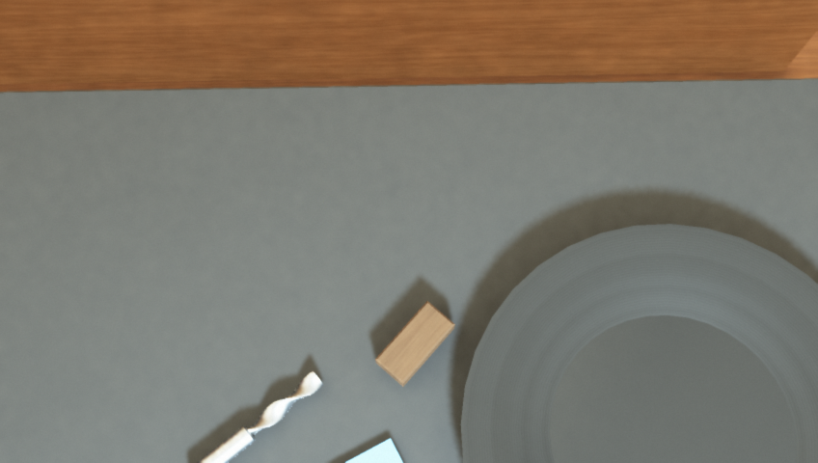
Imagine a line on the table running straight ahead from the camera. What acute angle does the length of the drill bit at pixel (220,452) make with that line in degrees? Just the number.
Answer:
52
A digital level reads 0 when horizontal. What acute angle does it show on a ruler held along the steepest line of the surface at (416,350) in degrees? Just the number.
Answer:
0
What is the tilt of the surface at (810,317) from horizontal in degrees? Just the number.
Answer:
19
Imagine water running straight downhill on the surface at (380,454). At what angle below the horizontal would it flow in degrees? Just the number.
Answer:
0
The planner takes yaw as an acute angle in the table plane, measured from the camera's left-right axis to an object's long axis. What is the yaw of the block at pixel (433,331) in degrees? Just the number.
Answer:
49
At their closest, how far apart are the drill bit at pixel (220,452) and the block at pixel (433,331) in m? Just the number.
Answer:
0.03
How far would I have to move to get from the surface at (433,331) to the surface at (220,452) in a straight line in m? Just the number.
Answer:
0.14
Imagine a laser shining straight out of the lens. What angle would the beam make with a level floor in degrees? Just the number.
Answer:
73
